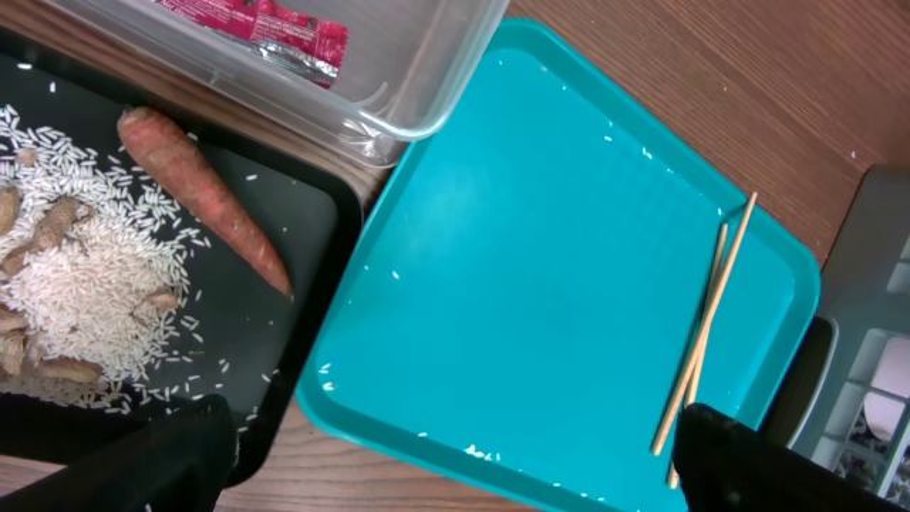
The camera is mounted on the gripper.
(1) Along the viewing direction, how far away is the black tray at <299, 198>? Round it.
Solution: About 28 centimetres.
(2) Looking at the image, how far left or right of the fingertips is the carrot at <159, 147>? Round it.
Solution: Left: 15 centimetres.
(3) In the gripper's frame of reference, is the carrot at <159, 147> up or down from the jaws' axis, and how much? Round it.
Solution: Up: 2 centimetres.
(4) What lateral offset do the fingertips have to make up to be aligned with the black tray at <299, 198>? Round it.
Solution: Left: 10 centimetres.
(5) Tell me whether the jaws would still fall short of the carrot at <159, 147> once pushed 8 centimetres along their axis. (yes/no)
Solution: Yes.
